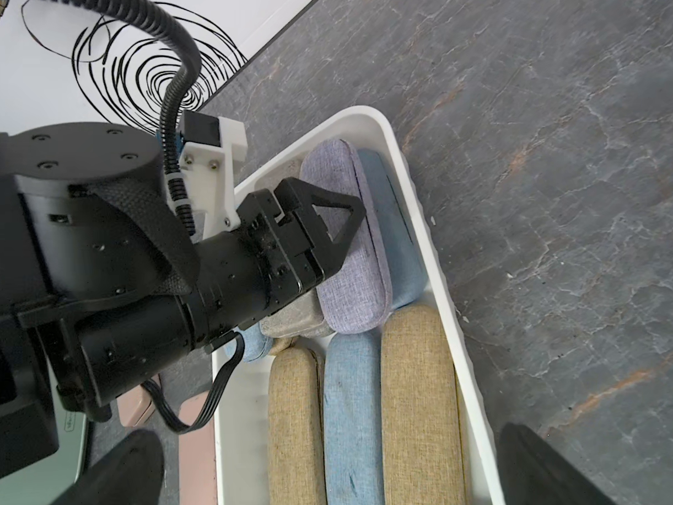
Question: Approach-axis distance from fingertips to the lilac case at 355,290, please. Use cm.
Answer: 18.7 cm.

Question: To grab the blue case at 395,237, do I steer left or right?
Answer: Right.

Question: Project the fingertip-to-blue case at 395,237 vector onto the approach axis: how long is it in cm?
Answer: 22.6 cm.

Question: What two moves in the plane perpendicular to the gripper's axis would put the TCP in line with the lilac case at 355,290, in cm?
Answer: 1.9 cm to the right, then 8.4 cm down.

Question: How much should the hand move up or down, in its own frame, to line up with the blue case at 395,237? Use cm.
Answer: 5.8 cm down.

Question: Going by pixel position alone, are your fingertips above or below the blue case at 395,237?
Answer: Below.

